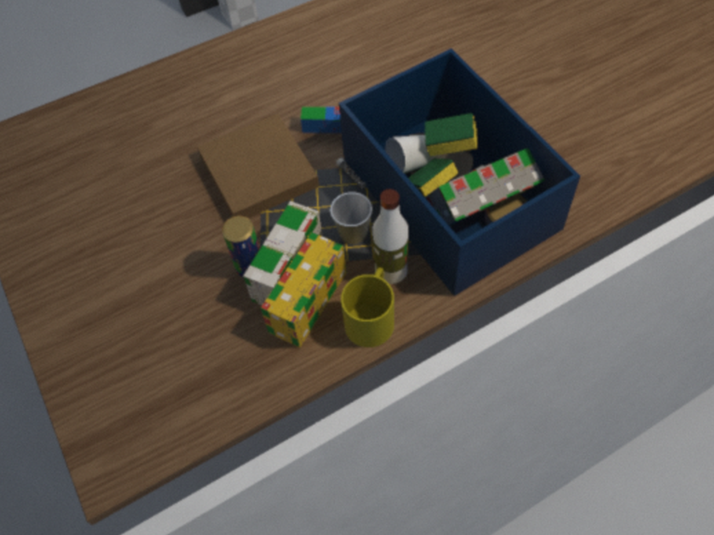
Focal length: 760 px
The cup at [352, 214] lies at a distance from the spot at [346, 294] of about 0.7 feet.
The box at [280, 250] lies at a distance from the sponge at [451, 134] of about 1.2 feet.
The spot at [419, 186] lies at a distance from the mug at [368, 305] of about 0.8 feet.
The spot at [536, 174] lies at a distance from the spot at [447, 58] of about 1.0 feet.
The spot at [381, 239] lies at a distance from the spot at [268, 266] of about 0.7 feet.
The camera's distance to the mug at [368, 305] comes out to 4.5 feet.
